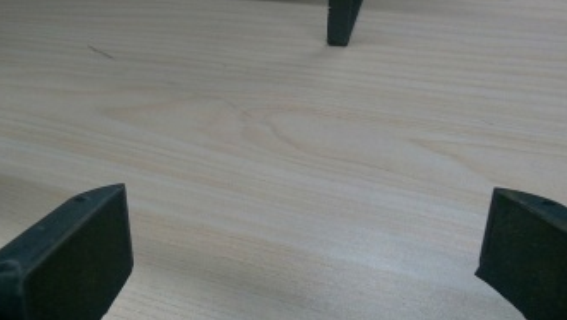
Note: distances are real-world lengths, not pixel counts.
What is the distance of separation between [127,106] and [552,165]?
0.292 meters

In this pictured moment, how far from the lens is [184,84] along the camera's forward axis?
306 mm

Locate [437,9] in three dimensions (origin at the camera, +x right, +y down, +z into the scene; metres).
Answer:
(0.153, -0.150, 0.378)

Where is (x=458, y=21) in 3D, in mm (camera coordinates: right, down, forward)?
(163, -130, 357)

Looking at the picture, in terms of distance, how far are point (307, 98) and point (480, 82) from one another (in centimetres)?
13.2

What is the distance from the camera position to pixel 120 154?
0.249 meters

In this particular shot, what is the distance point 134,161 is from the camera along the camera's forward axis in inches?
9.60

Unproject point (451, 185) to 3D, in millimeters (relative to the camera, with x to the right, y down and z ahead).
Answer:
(96, 15, 216)

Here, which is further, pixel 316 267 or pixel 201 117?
pixel 201 117

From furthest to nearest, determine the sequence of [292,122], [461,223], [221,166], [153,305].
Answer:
[292,122] > [221,166] > [461,223] > [153,305]

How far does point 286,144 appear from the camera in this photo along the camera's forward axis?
248 millimetres

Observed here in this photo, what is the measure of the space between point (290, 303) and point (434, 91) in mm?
196

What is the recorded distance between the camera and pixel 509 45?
0.323 meters

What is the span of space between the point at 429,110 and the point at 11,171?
0.949 feet

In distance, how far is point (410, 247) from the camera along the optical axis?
18.8 cm

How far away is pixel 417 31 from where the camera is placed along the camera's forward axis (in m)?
0.348

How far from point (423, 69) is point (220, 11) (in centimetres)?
22.3

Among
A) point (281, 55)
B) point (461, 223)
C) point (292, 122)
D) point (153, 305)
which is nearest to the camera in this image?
point (153, 305)

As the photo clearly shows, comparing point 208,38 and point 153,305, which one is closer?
point 153,305

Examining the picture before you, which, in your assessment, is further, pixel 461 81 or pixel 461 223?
pixel 461 81

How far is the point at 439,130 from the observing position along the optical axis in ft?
0.825

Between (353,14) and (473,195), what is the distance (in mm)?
222

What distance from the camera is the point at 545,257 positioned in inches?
3.27
